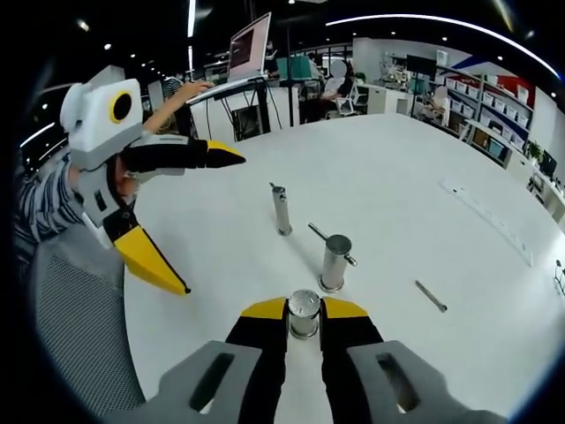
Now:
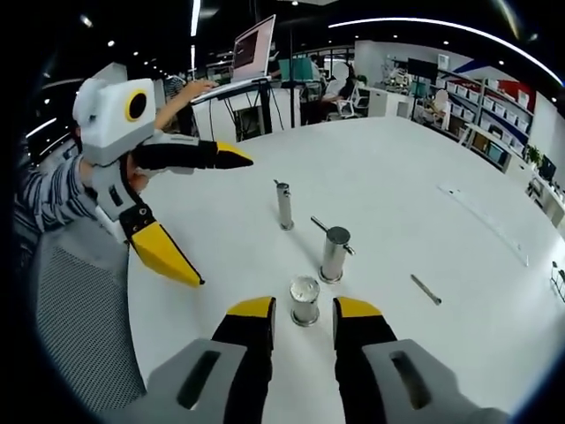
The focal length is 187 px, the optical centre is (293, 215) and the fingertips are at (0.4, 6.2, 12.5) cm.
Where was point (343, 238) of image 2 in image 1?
[345, 247]
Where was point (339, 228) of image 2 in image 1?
[340, 236]
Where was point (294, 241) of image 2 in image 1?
[292, 247]
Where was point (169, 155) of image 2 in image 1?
[159, 155]
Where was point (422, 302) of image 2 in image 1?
[426, 309]
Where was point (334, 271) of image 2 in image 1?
[334, 280]
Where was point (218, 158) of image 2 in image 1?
[209, 157]
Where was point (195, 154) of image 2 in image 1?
[185, 153]
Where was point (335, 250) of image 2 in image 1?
[335, 259]
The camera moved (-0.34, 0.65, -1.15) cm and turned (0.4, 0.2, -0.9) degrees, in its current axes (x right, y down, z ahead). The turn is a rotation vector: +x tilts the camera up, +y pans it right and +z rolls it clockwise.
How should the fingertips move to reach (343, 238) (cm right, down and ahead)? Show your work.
Match in image 1: (345, 247)
Lens distortion: too large to triangulate
Estimated depth ~ 14.3 cm
Right of the camera = (x - centre x) * depth / focal length = (343 - 293) * 14.3 / 187 = 3.8 cm
Down from the camera = (y - centre y) * depth / focal length = (238 - 215) * 14.3 / 187 = 1.8 cm
Offset = (right, down, depth) - fingertips = (3.8, 1.8, 14.3) - (0.4, 6.2, 12.5) = (3.4, -4.4, 1.8) cm
If I closed now, would that point be between the fingertips? no
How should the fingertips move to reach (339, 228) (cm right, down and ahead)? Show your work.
Match in image 1: (340, 236)
Lens distortion: small
Without the rotation = (340, 236) rotated by (-0.4, -0.2, 0.9) degrees = (339, 238)
Parallax in y = 238 - 228 = 10 px
Pixels from centre = 238 - 215 = 23 px
Depth = (focal length * move down - pixels from centre * move ahead) / parallax = (187 * 0.65 - 23 * (-1.15)) / 10 = (121.55 - (-26.45)) / 10 = 148 / 10 = 14.8 cm
Right of the camera = (x - centre x) * depth / focal length = (339 - 293) * 14.8 / 187 = 3.6 cm
Down from the camera = (y - centre y) * depth / focal length = (228 - 215) * 14.8 / 187 = 1.0 cm
Offset = (right, down, depth) - fingertips = (3.6, 1.0, 14.8) - (0.4, 6.2, 12.5) = (3.2, -5.2, 2.3) cm
If I closed now, would that point be between the fingertips? no
